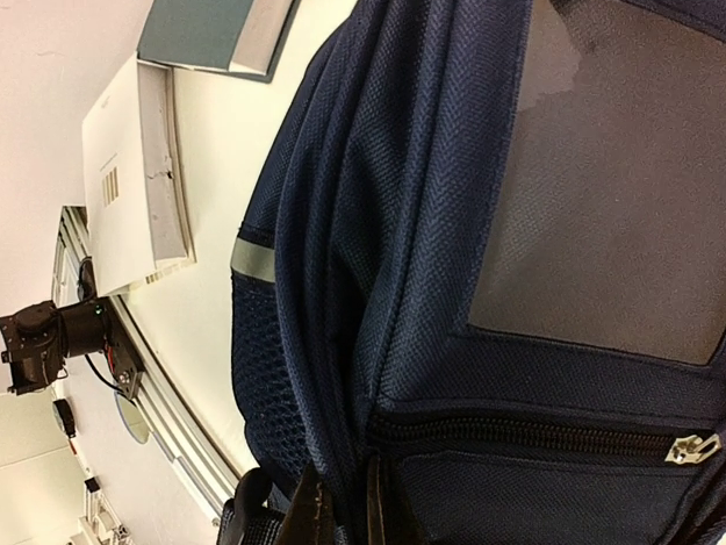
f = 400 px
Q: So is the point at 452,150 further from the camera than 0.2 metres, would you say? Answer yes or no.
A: No.
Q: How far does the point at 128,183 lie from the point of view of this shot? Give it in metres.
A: Approximately 0.325 metres.
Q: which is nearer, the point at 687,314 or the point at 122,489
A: I'd say the point at 687,314.
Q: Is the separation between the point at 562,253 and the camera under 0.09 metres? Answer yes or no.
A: No.
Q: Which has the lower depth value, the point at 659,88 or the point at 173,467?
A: the point at 659,88
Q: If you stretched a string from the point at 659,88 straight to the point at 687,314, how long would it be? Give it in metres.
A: I get 0.105 metres.
